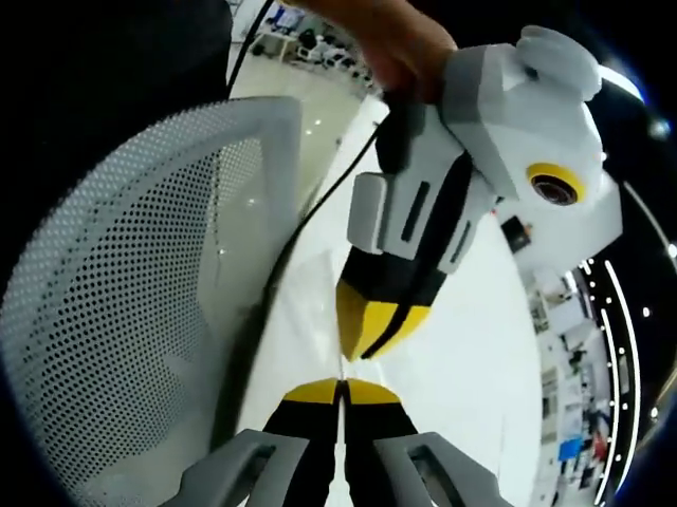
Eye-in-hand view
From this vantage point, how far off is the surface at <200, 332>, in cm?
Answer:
I'd estimate 16.4 centimeters.
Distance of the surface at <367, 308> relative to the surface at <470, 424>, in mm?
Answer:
393 millimeters or so.
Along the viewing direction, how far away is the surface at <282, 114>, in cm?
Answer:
About 15.6 centimeters from the camera.
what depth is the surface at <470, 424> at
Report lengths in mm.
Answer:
About 284 millimeters from the camera.
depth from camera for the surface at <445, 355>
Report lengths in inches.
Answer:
Estimated at 12.8 inches.
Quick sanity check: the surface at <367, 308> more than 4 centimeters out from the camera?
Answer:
yes
